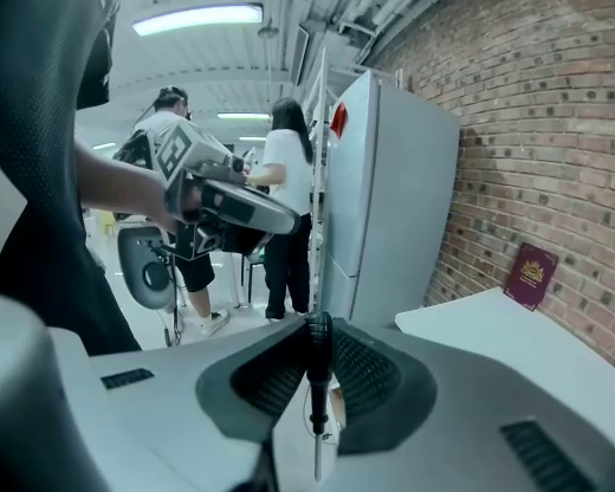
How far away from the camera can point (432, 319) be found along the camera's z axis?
1.411 feet

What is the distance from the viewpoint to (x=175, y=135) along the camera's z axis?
0.164 meters

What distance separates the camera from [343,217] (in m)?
0.809

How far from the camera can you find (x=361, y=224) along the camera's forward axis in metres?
0.695

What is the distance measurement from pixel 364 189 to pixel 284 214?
0.557 metres

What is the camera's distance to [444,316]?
0.435m

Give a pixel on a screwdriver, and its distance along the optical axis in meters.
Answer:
(318,386), 0.107 meters

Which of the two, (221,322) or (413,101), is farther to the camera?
(221,322)

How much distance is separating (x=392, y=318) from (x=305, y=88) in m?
3.053

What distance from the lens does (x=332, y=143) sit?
0.874 metres

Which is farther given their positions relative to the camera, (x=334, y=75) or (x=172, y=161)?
(x=334, y=75)

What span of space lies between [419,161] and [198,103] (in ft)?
13.891

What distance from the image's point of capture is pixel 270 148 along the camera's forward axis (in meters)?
0.845

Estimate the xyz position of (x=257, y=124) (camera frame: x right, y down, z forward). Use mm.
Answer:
(-1126, -2579, 3313)

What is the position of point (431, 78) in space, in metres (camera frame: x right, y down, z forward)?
(0.772, -1.054, 0.700)

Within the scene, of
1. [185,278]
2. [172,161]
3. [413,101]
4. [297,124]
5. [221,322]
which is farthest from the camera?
[221,322]

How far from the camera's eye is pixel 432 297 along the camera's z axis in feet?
3.074

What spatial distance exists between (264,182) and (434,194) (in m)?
0.834
